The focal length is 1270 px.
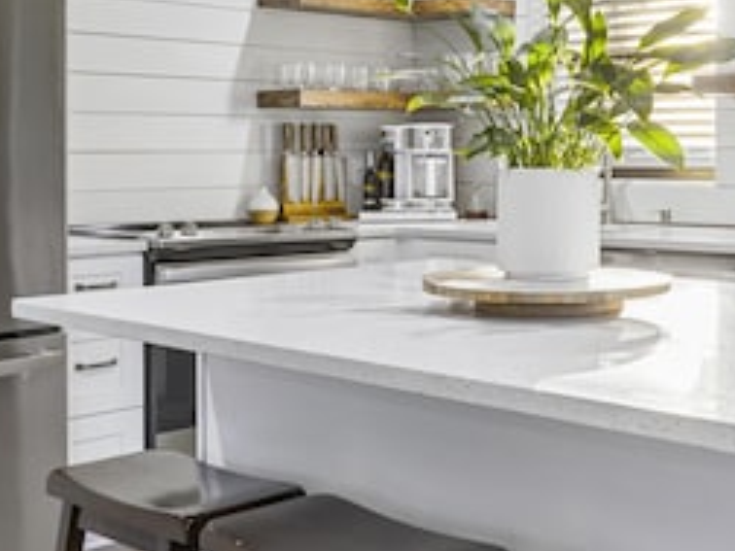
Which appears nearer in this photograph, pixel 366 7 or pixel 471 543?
pixel 471 543

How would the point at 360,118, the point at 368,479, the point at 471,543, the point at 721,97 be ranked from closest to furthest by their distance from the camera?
the point at 471,543, the point at 368,479, the point at 721,97, the point at 360,118

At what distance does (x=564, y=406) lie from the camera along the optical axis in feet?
4.88

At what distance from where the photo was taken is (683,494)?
180 cm

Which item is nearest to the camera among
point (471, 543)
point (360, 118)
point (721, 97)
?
point (471, 543)

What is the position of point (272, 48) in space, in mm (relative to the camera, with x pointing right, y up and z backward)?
(-381, 927, -5217)

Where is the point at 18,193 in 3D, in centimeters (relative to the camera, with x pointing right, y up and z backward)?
(-94, 23, -367)

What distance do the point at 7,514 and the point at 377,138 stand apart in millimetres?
2452

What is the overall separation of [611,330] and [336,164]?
3.45m

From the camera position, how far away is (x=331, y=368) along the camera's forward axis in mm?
1814

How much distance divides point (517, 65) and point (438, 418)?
61 cm

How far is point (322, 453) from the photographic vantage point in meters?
2.39

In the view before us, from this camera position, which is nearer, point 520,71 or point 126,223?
point 520,71

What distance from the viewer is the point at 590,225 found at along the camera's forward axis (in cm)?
222

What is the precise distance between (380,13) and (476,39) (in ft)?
10.2

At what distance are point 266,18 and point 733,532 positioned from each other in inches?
151

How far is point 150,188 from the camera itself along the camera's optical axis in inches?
192

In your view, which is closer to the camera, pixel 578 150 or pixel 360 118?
pixel 578 150

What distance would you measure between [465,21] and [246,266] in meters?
2.23

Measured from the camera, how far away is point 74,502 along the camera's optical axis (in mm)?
2343

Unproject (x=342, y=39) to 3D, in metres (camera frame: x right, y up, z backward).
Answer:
(-0.11, 1.01, -5.46)

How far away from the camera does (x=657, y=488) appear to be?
1.83 m

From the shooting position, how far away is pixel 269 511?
211 centimetres
